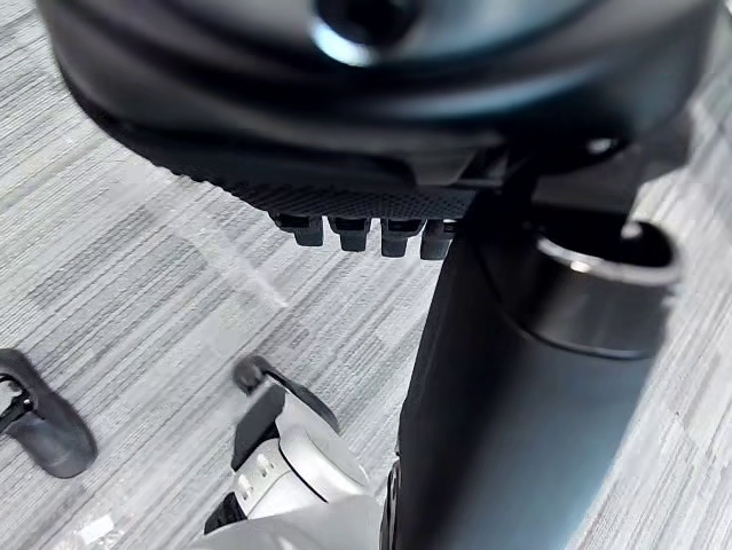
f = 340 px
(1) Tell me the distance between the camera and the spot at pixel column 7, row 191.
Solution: Approximately 18.9 inches.
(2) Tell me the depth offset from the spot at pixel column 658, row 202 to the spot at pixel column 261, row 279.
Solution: Just about -12.6 inches.
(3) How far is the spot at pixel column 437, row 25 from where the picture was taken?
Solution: Somewhere near 1.4 inches.
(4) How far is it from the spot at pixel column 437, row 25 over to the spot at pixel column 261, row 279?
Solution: Just about 21.9 inches.
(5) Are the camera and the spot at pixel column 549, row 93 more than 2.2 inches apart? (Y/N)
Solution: N.
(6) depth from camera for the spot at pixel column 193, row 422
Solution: It's roughly 20.5 inches from the lens.
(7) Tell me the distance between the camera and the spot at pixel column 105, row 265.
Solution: Close to 20.0 inches.
